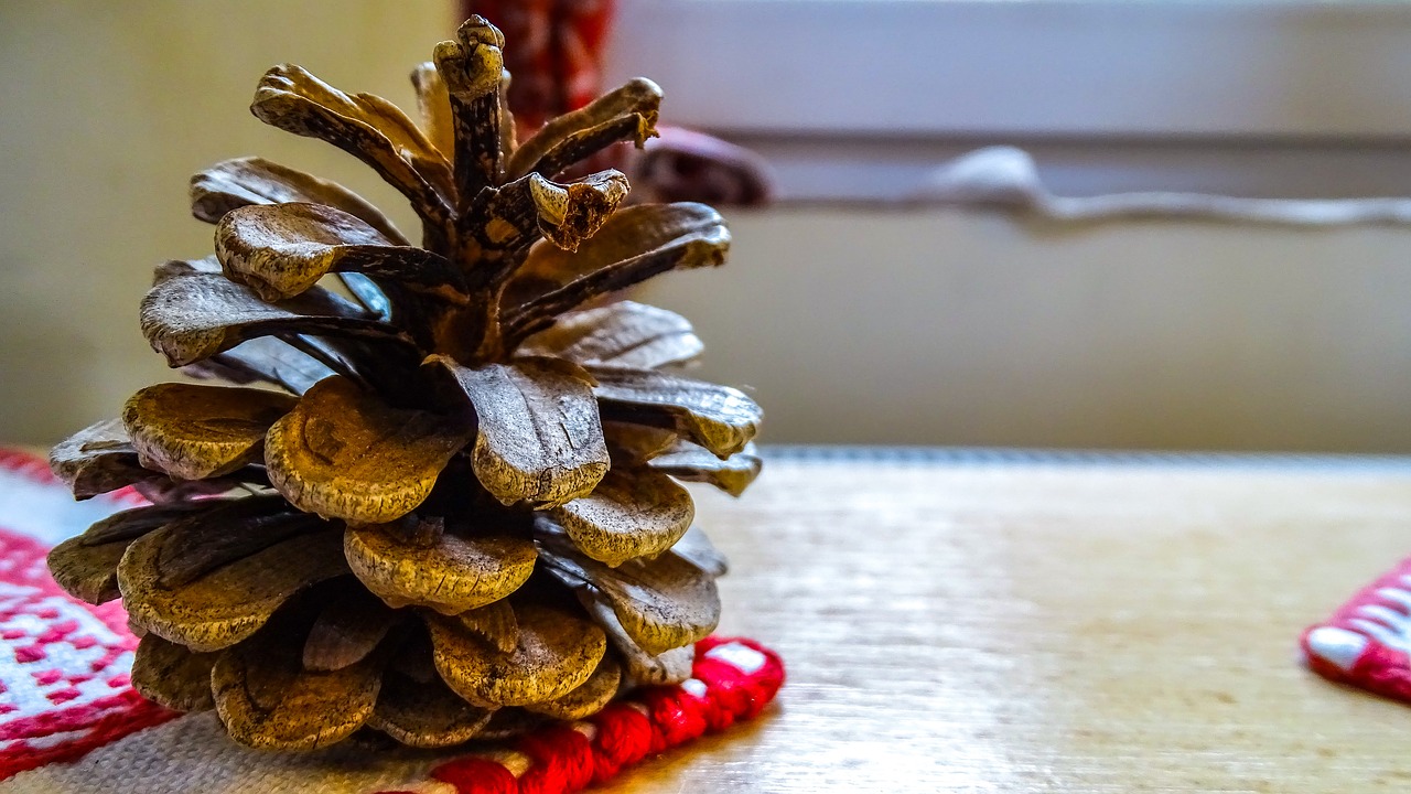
**Question:** To pick up the pine cone, how wide is it across? Tell me briefly.
**Answer:** A gripper closing on the pine cone needs an opening of about 8.0 centimetres.

**Question:** Please report the distance between the lens and the pine cone. Tell me briefly.
**Answer:** From the lens, the pine cone is about 12.2 centimetres away.

